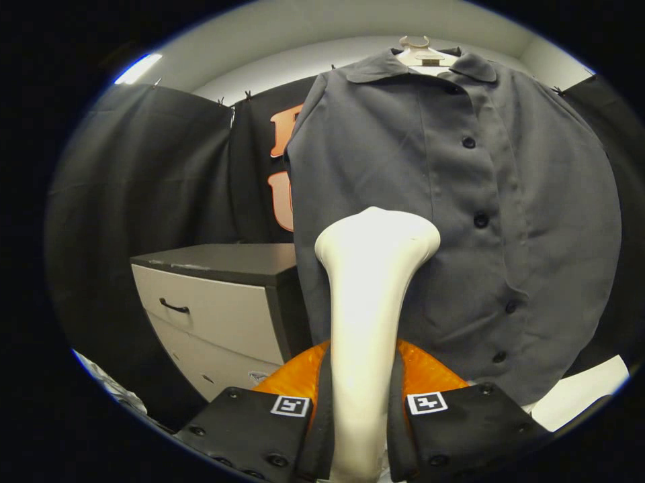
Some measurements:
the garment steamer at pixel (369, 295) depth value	11.8 cm.
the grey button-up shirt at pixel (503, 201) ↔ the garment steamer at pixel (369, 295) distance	17.7 cm.
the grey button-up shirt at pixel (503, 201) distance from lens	16.1 cm.
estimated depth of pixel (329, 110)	24.9 cm.
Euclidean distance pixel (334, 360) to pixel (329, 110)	31.3 cm.
